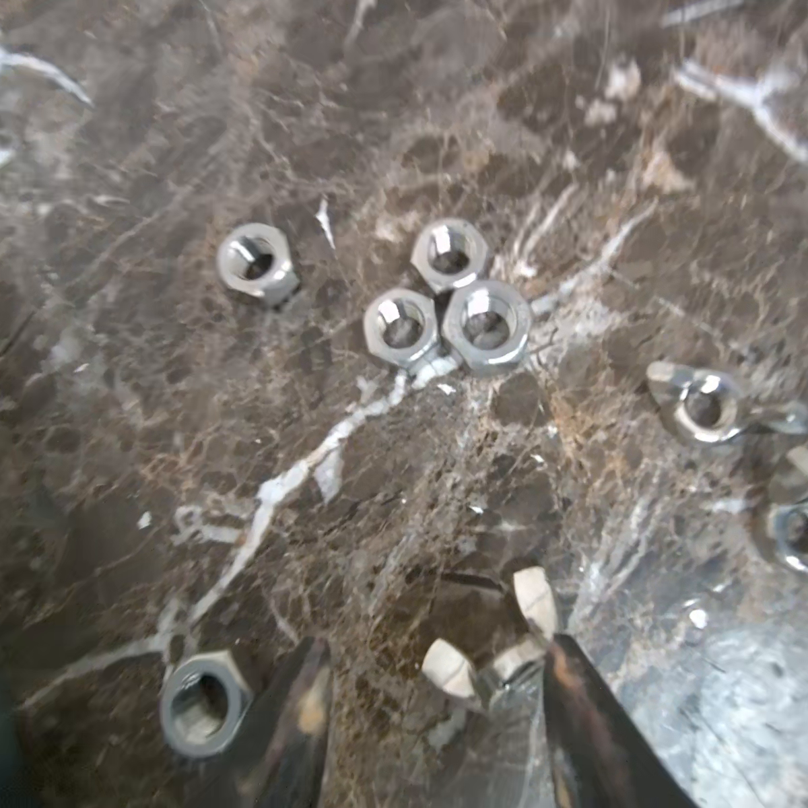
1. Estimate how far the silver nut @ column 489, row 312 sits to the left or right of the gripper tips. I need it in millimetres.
right: 16mm
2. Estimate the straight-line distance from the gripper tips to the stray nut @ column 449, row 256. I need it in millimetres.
104mm
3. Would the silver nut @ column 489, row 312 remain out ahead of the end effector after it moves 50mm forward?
yes
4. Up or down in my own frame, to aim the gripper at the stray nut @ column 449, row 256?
up
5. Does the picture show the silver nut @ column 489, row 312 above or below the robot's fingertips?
above
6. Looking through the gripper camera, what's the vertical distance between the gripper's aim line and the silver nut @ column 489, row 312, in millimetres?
up: 47mm
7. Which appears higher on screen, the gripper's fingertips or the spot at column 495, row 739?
the gripper's fingertips
